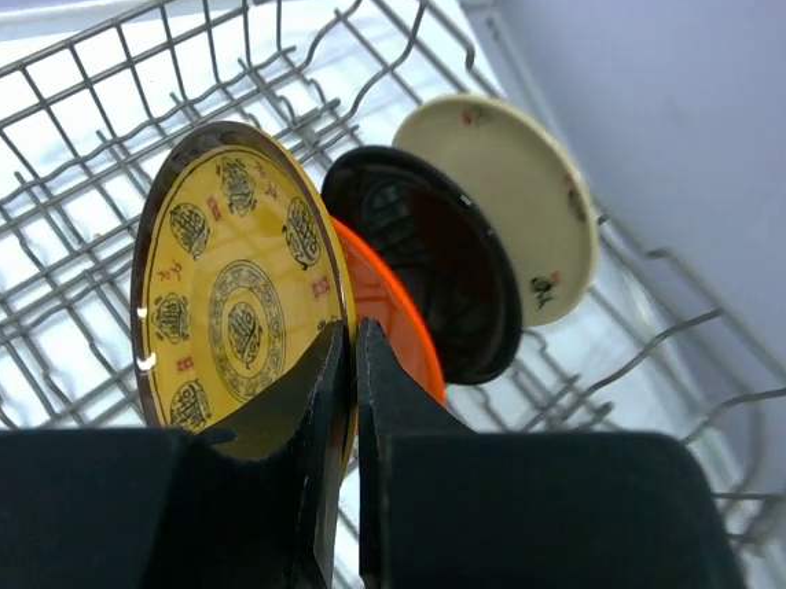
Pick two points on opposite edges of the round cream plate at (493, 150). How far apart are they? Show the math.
Physical size ≈ 13.0 cm
Edge pixels: (443, 98), (584, 292)
Apparent size = √((584 − 443)² + (292 − 98)²) = 240 px
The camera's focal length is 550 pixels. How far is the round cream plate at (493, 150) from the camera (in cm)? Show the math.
Depth = focal length × physical size ÷ apparent size = 550 × 13.0 ÷ 240 = 29.8 cm
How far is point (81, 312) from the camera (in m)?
0.338
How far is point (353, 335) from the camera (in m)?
0.140
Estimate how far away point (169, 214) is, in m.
0.220
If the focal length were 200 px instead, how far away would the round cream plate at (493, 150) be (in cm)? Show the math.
Depth = focal length × physical size ÷ apparent size = 200 × 13.0 ÷ 240 = 10.8 cm
